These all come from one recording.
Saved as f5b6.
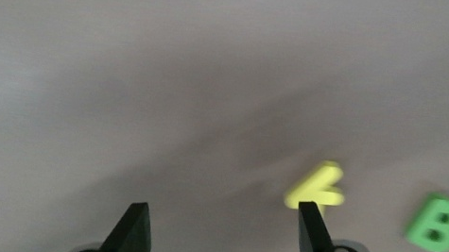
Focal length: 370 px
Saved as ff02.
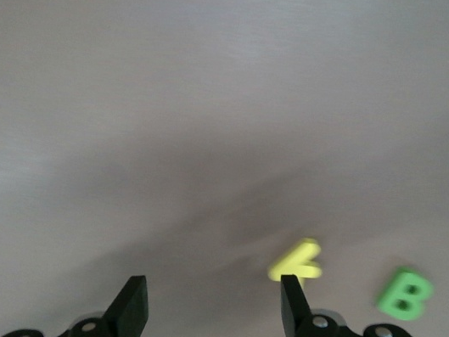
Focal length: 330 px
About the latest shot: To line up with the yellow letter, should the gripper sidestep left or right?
Right
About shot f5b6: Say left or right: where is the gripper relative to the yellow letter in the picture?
Left
